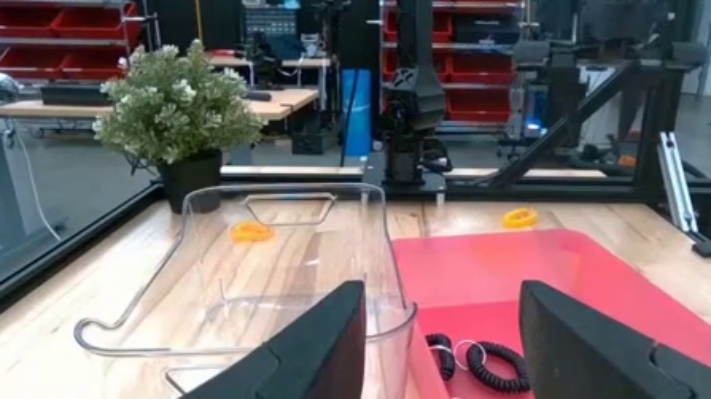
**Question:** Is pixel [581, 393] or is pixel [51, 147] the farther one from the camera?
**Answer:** pixel [51, 147]

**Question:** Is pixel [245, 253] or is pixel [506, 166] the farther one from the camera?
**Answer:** pixel [506, 166]

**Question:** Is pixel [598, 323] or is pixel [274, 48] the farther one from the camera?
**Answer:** pixel [274, 48]

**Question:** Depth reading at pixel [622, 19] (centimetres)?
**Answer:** 45

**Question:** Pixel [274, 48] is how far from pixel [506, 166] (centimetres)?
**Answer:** 314

